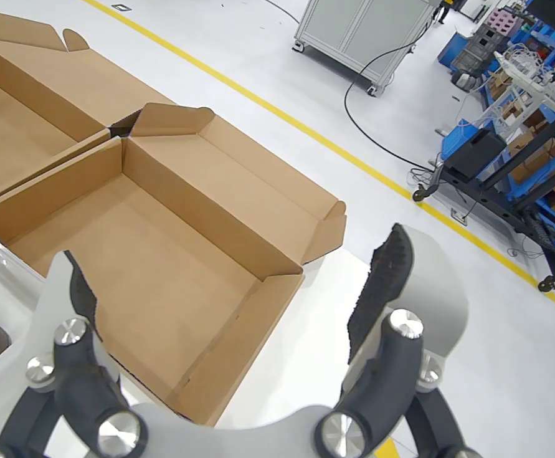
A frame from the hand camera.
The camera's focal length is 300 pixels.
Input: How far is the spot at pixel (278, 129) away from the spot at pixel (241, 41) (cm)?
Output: 124.0 cm
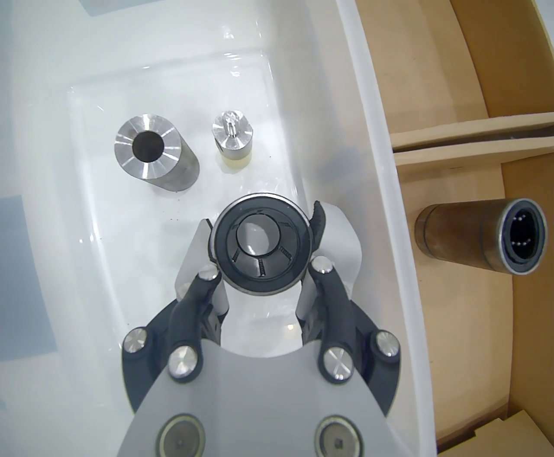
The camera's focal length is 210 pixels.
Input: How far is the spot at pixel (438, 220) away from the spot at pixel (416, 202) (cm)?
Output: 2.8 cm
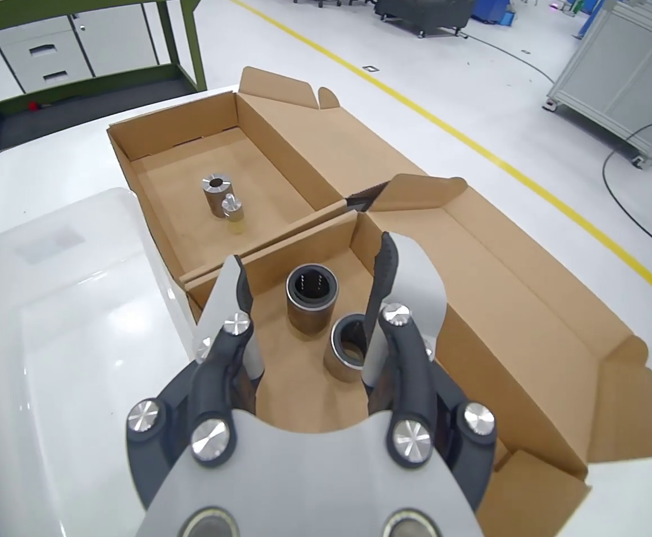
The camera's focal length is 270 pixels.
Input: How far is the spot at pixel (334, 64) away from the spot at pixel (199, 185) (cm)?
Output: 231.6 cm
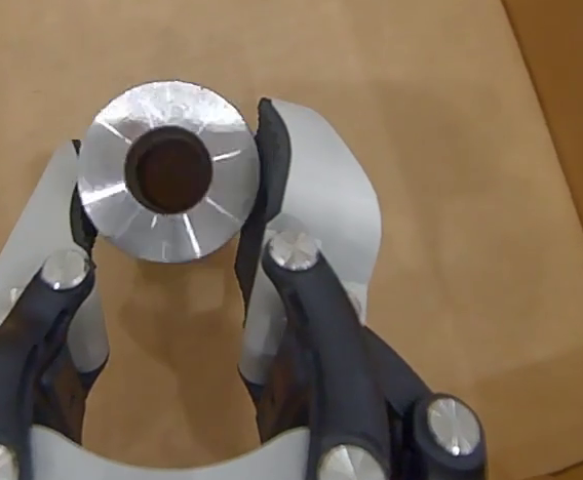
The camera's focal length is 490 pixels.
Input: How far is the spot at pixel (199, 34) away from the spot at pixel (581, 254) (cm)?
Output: 13.5 cm
